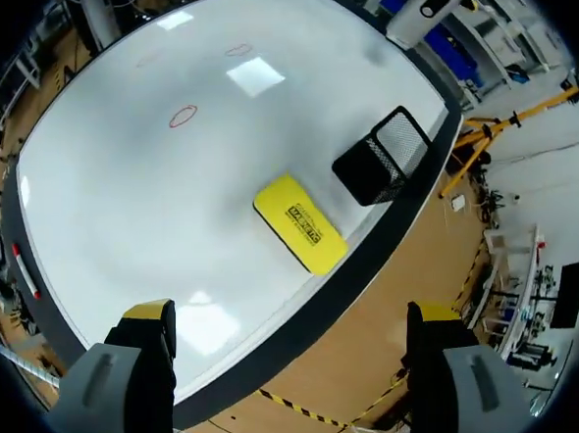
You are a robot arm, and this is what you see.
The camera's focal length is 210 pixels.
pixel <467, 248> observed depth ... 139.7cm
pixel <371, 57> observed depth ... 31.0cm
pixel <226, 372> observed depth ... 19.8cm
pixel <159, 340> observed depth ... 5.4cm
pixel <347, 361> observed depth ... 104.2cm
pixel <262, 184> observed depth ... 23.2cm
